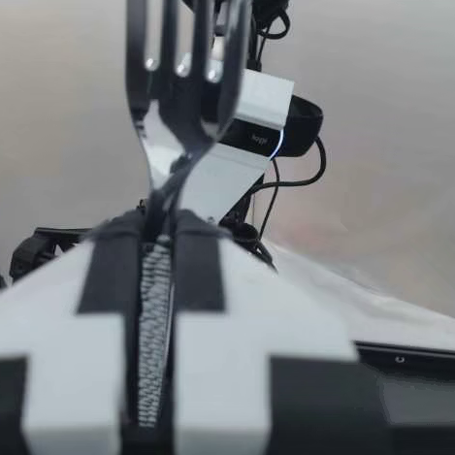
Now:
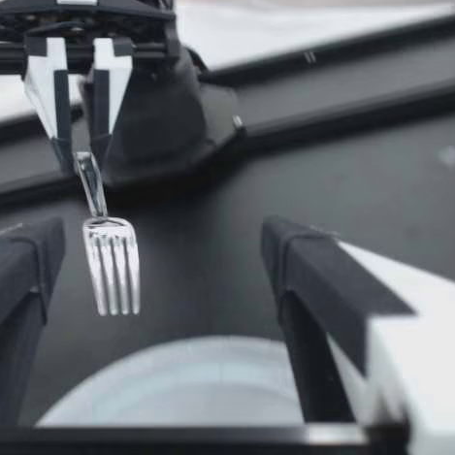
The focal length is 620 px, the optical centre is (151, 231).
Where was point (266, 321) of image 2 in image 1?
out of view
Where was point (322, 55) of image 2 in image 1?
[413, 361]
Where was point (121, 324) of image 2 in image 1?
out of view
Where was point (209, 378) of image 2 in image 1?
out of view
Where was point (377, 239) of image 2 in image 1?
out of view
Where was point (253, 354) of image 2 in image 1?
out of view
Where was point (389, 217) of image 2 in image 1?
out of view
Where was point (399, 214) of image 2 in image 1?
out of view
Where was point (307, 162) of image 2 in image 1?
out of view
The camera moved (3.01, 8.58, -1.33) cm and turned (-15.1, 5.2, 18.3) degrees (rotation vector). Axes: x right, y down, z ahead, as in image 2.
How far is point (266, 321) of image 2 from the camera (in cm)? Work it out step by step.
Match in image 1: out of view, so can't triangulate
Estimated depth ~ 45.6 cm
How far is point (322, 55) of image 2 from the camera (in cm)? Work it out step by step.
Match in image 1: (413, 361)
Lens distortion: small
With the camera's turn undone = (413, 361) rotated by (15.1, -5.2, -18.3) degrees = (350, 120)
Parallax in y = 120 - 55 = 65 px
Pixels from centre = 120 - 231 = -111 px
Depth = (focal length * move down - pixels from centre * move ahead) / parallax = (620 * 8.58 - (-111) * (-1.33)) / 65 = (5319.6 - 147.63) / 65 = 5171.97 / 65 = 79.6 cm
